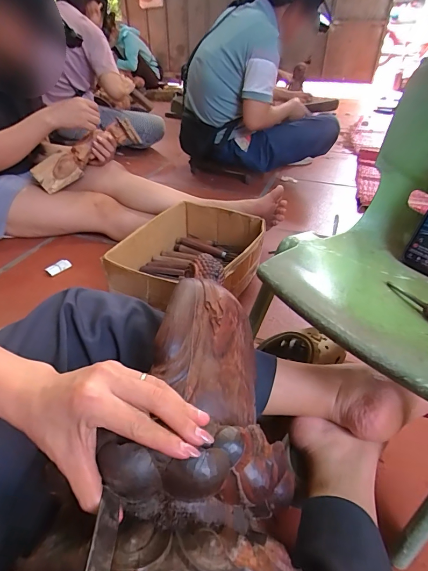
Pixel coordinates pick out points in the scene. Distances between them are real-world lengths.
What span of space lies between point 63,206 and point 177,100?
74.39 inches

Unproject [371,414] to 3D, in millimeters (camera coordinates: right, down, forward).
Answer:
(180, 147, 392)

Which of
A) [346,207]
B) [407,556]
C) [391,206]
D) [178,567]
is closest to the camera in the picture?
[178,567]

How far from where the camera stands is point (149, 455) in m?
0.25

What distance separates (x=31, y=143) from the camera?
34.29 inches

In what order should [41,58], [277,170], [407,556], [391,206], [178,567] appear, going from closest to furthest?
[178,567]
[407,556]
[391,206]
[41,58]
[277,170]

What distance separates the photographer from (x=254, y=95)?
3.663 ft

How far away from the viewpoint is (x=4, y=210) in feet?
3.14

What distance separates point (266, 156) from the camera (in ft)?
4.29

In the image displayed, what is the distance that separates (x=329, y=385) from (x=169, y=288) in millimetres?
312

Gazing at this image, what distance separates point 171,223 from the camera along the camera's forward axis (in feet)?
2.80

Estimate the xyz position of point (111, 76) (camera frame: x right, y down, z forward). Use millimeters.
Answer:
(-419, -854, 1407)

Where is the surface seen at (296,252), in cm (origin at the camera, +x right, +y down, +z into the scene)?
(11.2, -4.4, 46.6)

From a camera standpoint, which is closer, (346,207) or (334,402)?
(334,402)

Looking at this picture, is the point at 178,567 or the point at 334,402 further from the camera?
the point at 334,402

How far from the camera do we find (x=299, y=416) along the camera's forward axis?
0.44 meters

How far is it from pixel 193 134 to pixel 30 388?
1252 mm

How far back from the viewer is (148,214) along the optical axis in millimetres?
968

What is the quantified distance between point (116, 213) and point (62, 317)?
637 mm

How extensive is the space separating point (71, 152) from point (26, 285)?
0.39m

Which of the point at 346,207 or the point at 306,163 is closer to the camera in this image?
the point at 346,207

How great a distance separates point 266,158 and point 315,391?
107.3cm

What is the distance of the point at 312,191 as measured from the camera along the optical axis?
4.456 ft
